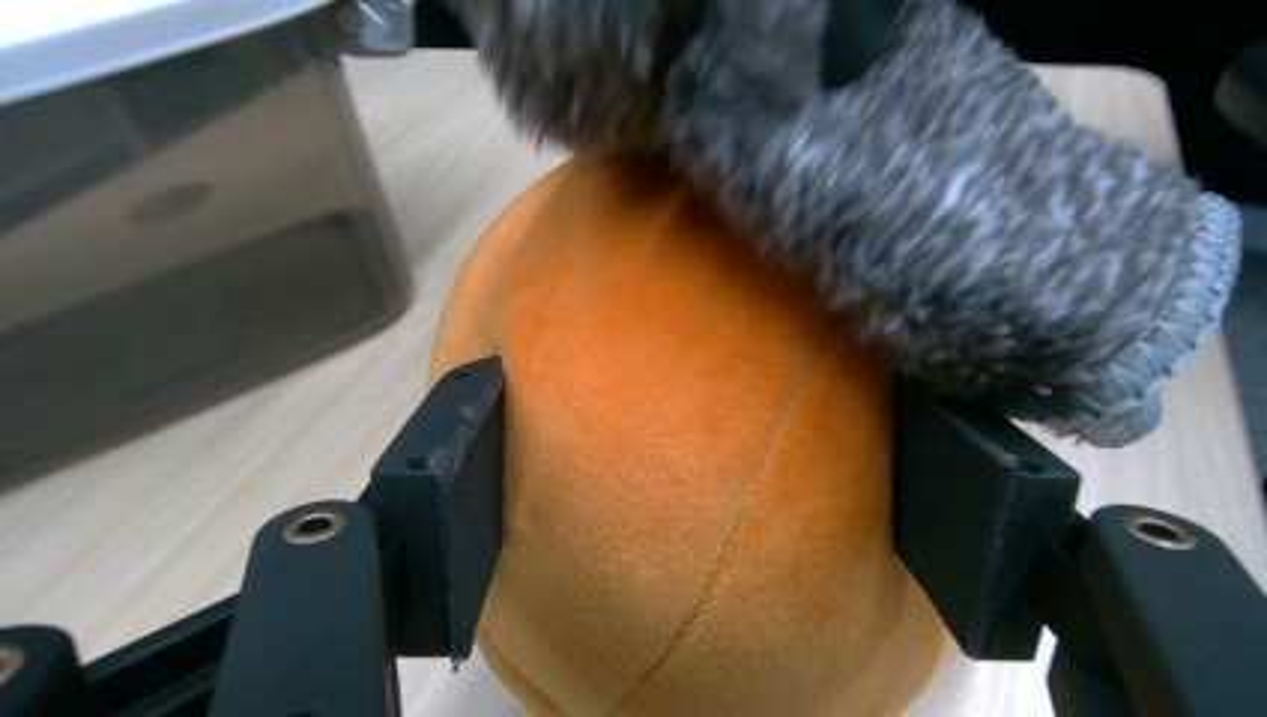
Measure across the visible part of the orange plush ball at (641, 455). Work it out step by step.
True size ~ 5.2 cm
Edge pixels: (505, 482), (890, 408)
Apparent size = sqrt((890 - 505)**2 + (482 - 408)**2) = 392 px
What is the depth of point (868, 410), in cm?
8.5
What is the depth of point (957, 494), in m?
0.07
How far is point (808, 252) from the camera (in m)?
0.09
